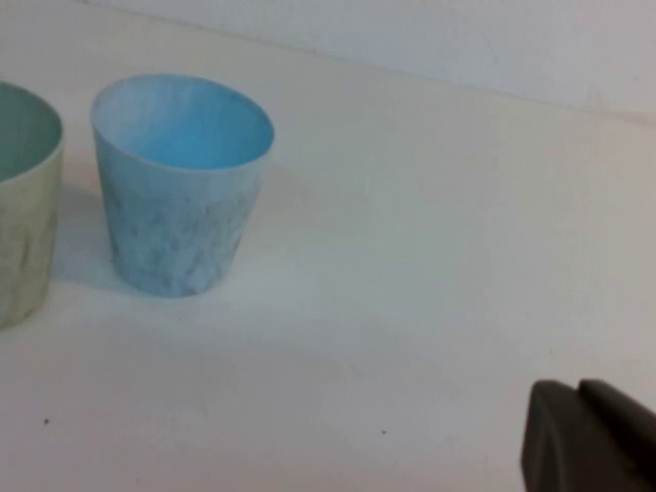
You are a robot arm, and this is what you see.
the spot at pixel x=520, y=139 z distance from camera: 19.2 in.
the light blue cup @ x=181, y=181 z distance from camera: 9.4 in.
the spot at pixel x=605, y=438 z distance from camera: 3.6 in.
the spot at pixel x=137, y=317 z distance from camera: 11.2 in.
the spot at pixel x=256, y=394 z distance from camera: 10.7 in.
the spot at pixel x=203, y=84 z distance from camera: 10.6 in.
